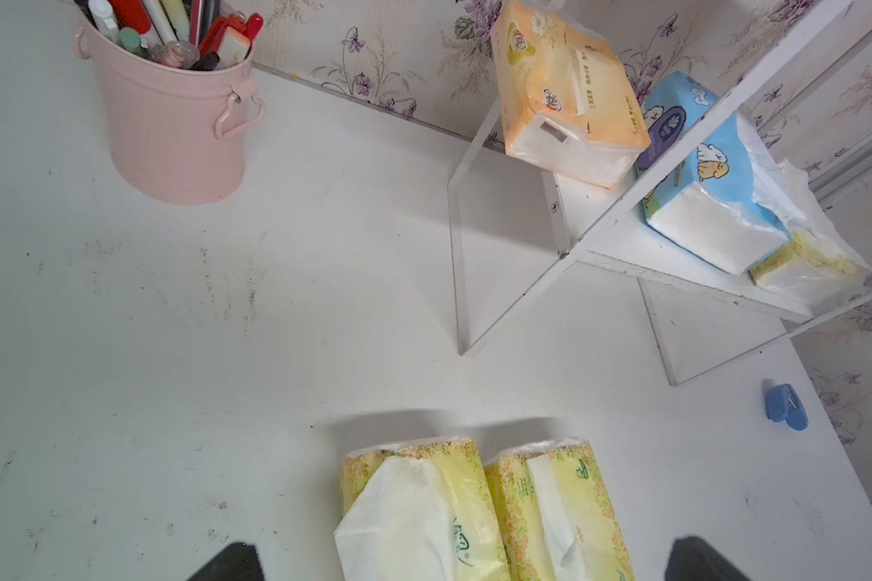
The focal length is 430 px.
If detections are sorted by top-left-origin y in descending order, which comes first, the light blue pack at pixel column 715, row 204 or the pink cup at pixel column 177, row 112?
(a) the light blue pack
(b) the pink cup

a

Scanning the image column by column from right to left, which do you reach first, the pink cup at pixel column 177, row 112 or the light blue pack at pixel column 715, row 204?
(a) the light blue pack
(b) the pink cup

a

Facing the lens head-on, would the pink cup at pixel column 177, row 112 be off to your left or right?
(a) right
(b) left

a

If the photo is revealed on screen with a downward wipe, which of the light blue pack at pixel column 715, row 204 or the pink cup at pixel column 177, row 112 shows up first?
(a) the pink cup
(b) the light blue pack

a

